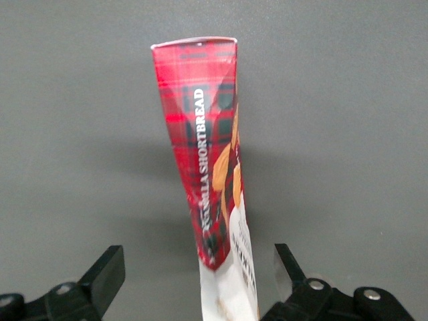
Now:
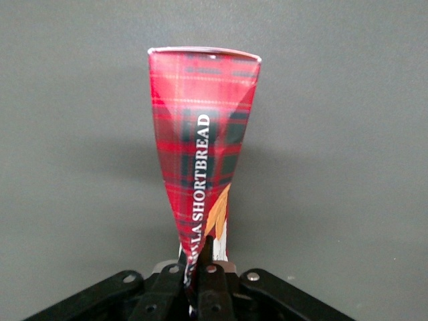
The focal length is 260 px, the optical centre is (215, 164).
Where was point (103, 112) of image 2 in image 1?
[121, 99]
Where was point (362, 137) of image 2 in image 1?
[351, 121]
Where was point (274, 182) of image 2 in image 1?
[272, 162]
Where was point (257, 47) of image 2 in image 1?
[257, 40]
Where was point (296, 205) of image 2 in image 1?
[292, 183]
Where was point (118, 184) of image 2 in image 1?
[133, 163]
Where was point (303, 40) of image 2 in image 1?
[297, 34]
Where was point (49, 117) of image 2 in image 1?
[74, 103]
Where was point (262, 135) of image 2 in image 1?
[261, 119]
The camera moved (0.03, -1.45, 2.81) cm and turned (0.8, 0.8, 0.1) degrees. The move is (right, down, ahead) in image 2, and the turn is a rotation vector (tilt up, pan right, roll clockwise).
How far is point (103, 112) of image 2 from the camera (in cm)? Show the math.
Same point in image 1: (121, 99)
Lens distortion: small
With the camera's turn undone = (121, 99) rotated by (-0.8, -0.8, -0.1) degrees = (117, 103)
Disparity in x = 117 − 103 = 14 px
Pixels from centre = 117 − 215 = -98 px
Depth = (focal length × move right − pixels from centre × move ahead) / disparity = (260 × 0.03 − (-98) × 2.81) / 14 = (7.8 − (-275.38)) / 14 = 283.18 / 14 = 20.2 cm
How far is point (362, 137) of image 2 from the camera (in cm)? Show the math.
Same point in image 1: (351, 121)
Lens distortion: small
With the camera's turn undone = (351, 121) rotated by (-0.8, -0.8, -0.1) degrees = (346, 125)
Disparity in x = 346 − 362 = -16 px
Pixels from centre = 346 − 215 = 131 px
Depth = (focal length × move right − pixels from centre × move ahead) / disparity = (260 × 0.03 − 131 × 2.81) / (-16) = (7.8 − 368.11) / (-16) = -360.31 / (-16) = 22.5 cm
